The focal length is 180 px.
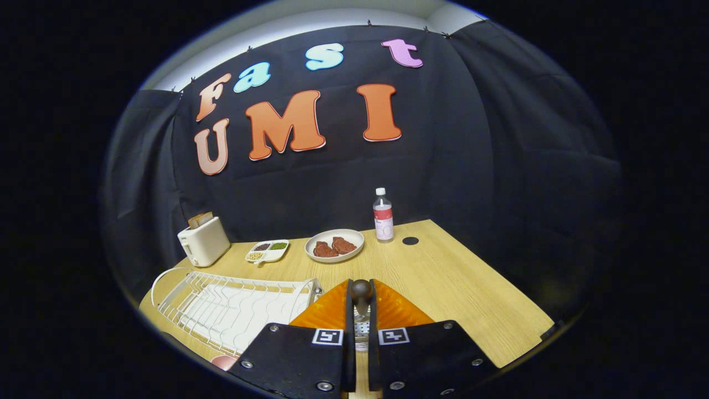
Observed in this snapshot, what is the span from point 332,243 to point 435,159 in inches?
21.73

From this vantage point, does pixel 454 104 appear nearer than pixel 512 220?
Yes

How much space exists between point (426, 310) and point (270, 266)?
17.97 inches

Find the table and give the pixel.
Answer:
(477,299)

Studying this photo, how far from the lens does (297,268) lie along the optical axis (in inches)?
18.50

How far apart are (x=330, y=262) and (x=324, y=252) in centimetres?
4.7

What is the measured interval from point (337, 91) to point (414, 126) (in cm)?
35.9

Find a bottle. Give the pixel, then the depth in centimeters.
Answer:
(382,221), 54.6 centimeters

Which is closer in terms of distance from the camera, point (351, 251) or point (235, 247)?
point (351, 251)

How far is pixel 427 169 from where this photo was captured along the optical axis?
70.1 centimetres

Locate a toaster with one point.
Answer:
[204,241]

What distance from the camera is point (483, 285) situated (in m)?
0.275

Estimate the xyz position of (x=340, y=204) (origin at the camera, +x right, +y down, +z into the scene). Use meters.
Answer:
(-0.077, -0.010, 0.737)

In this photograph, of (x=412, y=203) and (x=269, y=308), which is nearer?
(x=269, y=308)

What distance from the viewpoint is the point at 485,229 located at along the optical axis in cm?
75.1

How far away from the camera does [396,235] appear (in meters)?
0.607

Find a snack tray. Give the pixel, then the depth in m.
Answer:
(267,250), 0.558 m

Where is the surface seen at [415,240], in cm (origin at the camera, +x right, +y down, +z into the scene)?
(17.3, 12.1, 54.0)

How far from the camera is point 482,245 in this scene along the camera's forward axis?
777 millimetres

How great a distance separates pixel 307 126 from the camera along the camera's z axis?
0.638 meters

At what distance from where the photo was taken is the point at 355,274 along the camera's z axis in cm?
41.9

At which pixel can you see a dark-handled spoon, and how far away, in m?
(360, 292), 0.109 m

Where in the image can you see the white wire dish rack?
[232,310]
